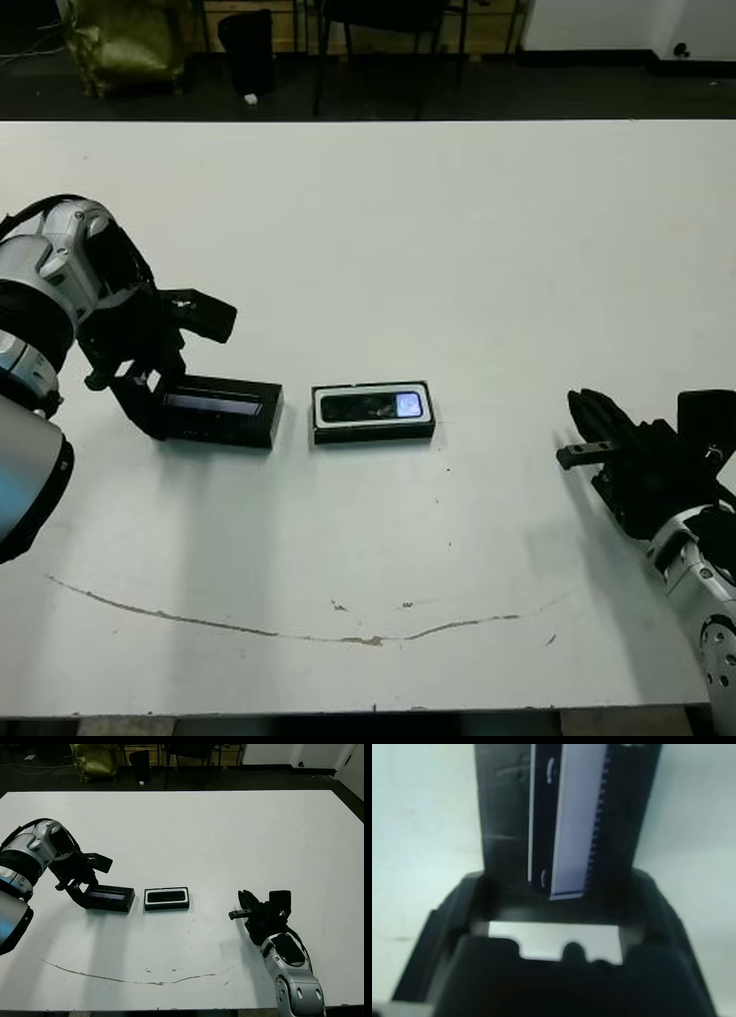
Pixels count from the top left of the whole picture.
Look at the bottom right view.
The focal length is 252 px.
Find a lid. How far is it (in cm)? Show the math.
Pixel: (569, 792)
Edge pixels: (479, 795), (649, 795)
Apparent size = 649 − 479 = 170 px
Real size ≈ 5.4 cm
Depth = focal length × real size ÷ apparent size = 252 × 5.4 ÷ 170 = 8.0 cm
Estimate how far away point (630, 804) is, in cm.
8.2
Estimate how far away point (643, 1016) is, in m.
0.045
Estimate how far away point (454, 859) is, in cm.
10.9
